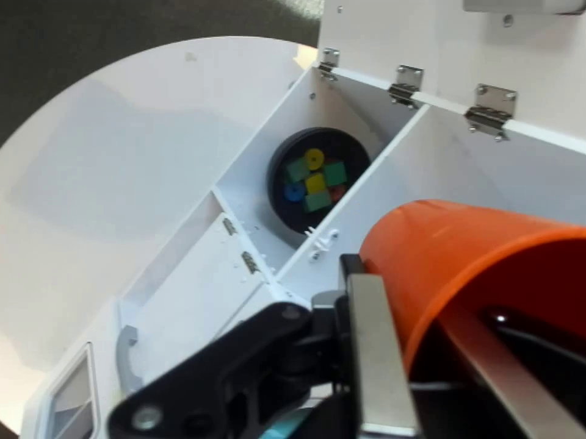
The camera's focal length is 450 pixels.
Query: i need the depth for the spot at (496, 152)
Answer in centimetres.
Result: Approximately 44.7 centimetres
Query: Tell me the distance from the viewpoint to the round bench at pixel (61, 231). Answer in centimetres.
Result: Approximately 70.3 centimetres
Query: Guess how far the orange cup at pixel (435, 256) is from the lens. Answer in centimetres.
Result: Approximately 12.2 centimetres
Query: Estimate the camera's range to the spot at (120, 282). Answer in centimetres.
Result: Approximately 77.0 centimetres
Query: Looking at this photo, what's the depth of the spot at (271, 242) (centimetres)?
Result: Approximately 62.3 centimetres
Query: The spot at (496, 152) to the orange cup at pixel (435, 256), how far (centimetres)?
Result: Approximately 37.1 centimetres
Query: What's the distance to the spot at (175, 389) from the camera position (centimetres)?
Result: Approximately 8.6 centimetres
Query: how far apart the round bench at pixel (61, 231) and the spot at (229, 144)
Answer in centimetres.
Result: Approximately 30.1 centimetres
